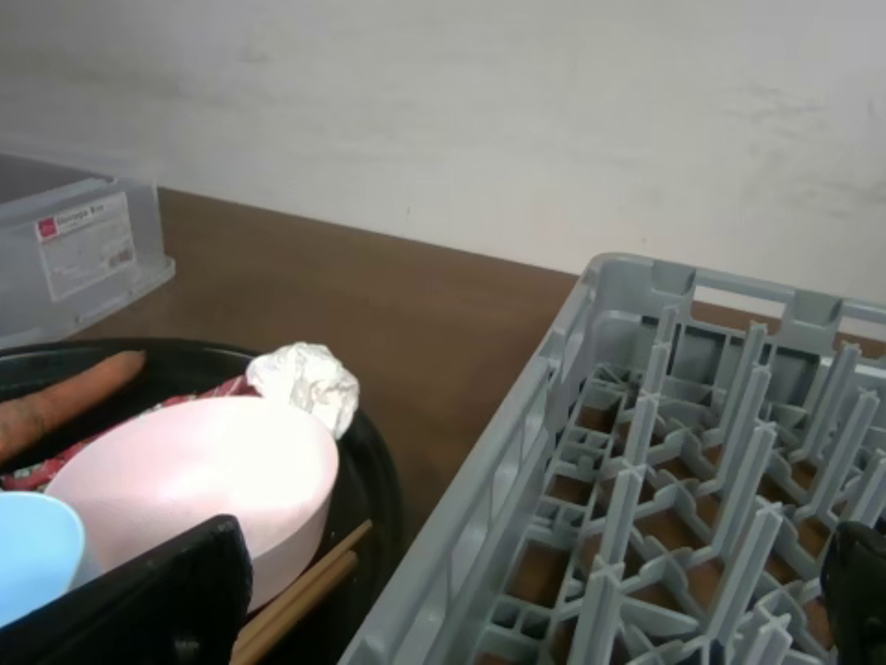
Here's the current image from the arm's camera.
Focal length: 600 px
the wooden chopstick located at (281, 616) distance from fingertips:
205 mm.
